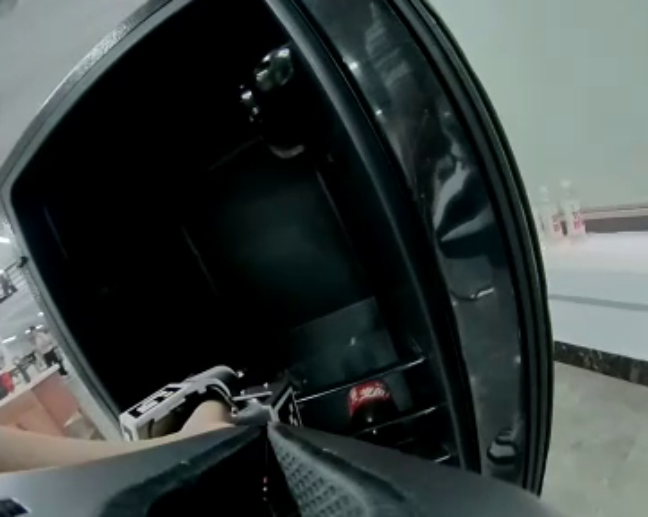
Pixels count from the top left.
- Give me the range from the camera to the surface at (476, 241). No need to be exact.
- Approximately 137 millimeters.
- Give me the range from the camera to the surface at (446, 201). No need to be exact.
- Approximately 138 millimeters.
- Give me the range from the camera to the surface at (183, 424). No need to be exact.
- Approximately 192 millimeters.
